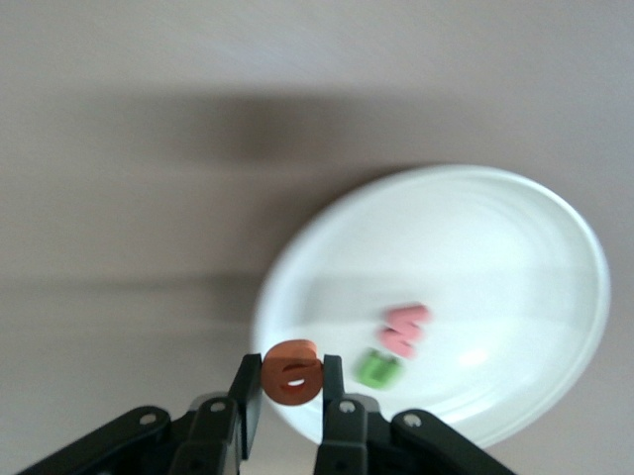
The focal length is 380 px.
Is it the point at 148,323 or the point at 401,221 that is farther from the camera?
the point at 148,323

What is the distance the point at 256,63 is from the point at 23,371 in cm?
23.0

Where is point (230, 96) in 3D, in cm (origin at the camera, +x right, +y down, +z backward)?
(-4.3, -6.8, -18.2)

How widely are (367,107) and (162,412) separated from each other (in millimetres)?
156

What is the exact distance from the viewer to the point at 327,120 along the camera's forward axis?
19.0 centimetres

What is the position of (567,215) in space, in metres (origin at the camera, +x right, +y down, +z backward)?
(0.127, -0.012, -0.194)

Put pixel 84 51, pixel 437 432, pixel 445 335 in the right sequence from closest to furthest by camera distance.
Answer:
1. pixel 437 432
2. pixel 84 51
3. pixel 445 335

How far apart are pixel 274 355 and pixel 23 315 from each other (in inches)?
6.70

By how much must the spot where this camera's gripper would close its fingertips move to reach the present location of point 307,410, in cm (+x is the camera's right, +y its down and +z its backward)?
(0.3, 4.8, -7.6)

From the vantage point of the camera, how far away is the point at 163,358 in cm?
23.7

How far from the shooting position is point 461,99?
0.191 metres

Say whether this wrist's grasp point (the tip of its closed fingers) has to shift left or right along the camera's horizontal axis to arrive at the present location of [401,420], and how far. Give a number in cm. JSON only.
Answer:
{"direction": "right", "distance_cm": 3.4}

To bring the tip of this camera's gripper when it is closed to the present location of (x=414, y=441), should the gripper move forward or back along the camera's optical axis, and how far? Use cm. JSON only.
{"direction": "back", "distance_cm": 6.3}

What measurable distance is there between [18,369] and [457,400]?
28.0 cm

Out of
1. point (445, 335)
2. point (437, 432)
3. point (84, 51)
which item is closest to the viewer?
point (437, 432)

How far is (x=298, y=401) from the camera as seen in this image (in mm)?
147

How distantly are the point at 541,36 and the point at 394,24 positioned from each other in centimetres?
7.2

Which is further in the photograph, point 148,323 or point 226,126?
point 148,323

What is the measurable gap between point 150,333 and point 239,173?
11.4cm

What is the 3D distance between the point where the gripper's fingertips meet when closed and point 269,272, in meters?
0.071

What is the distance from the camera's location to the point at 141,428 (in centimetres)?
10.5

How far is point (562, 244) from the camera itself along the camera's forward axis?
212 mm

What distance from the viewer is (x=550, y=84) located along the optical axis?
0.191 m

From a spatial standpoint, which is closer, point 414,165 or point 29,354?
point 414,165

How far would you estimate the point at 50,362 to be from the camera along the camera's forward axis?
0.232 metres

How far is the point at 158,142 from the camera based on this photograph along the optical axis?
0.188m

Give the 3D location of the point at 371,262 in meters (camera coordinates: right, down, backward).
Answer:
(0.029, 0.013, -0.216)
